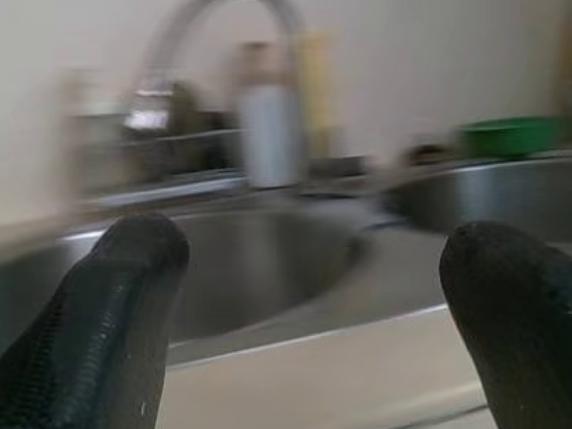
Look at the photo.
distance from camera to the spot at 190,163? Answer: 67.7 centimeters
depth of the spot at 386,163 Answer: 85.4 centimeters
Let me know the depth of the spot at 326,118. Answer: 75.5 centimeters
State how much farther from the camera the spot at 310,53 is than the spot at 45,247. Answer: 21.6 centimeters
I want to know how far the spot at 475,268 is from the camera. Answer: 9.2 centimeters
